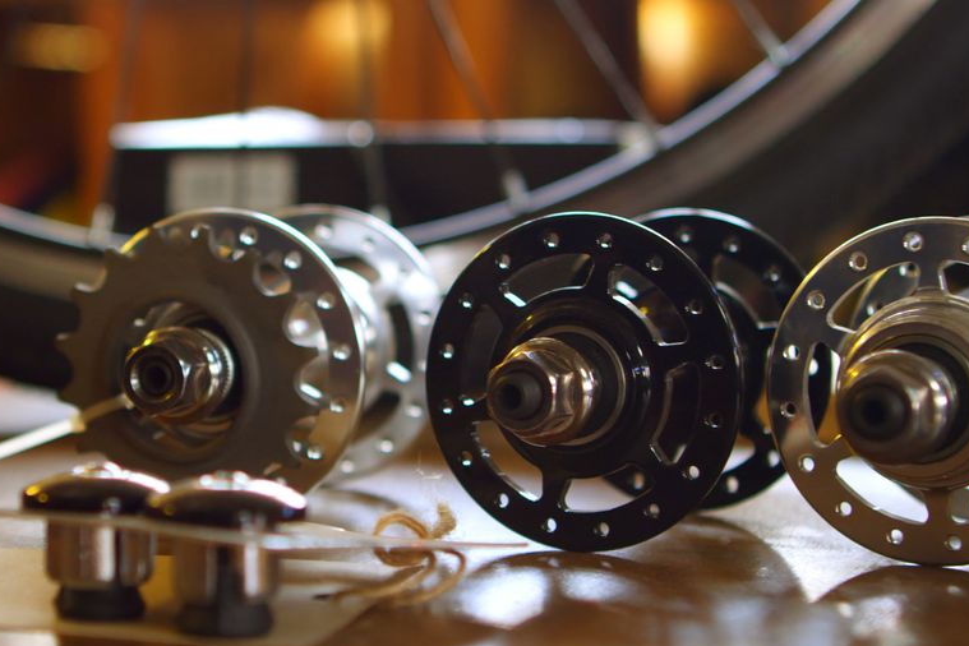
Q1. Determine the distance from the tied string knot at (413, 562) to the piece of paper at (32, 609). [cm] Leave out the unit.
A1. 8.8

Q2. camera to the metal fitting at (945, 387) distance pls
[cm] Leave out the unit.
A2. 45.6

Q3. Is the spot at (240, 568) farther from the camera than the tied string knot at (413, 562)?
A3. No.

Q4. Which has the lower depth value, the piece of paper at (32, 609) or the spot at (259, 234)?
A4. piece of paper at (32, 609)

